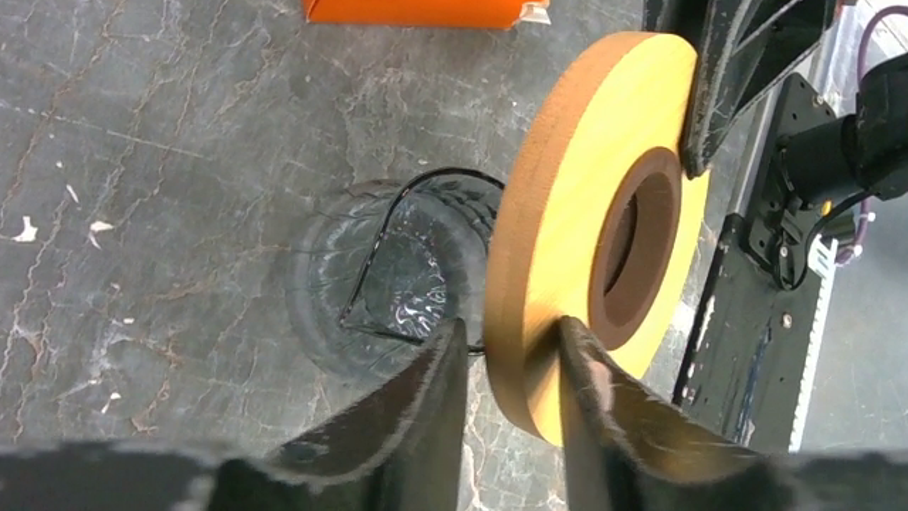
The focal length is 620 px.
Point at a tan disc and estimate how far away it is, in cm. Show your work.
Position in the image: (602, 207)
Endpoints: (540, 434), (651, 34)
Size in the image = sqrt((651 - 540)**2 + (434 - 34)**2) = 415 px
Real size ~ 10.2 cm
Depth = focal length * real size / size in the image = 620 * 10.2 / 415 = 15.2 cm
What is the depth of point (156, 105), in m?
0.28
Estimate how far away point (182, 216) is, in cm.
27.9
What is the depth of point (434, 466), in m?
0.09
